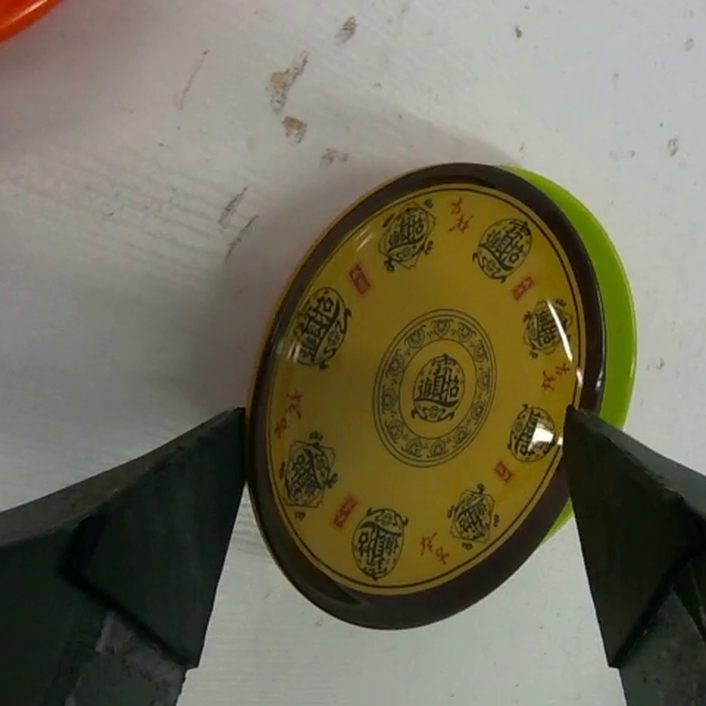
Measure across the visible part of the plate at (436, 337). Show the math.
True size ≈ 13.8 cm
Edge pixels: (348, 621), (501, 170)
Size in the image = √((501 − 348)² + (621 − 170)²) = 476 px
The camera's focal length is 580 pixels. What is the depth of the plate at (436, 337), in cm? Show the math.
Distance = focal length × true size ÷ size in the image = 580 × 13.8 ÷ 476 = 16.8 cm
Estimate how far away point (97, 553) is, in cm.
8.1
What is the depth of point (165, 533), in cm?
10.2
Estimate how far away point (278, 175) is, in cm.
18.7
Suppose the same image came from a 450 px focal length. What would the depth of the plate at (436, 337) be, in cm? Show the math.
Distance = focal length × true size ÷ size in the image = 450 × 13.8 ÷ 476 = 13.0 cm
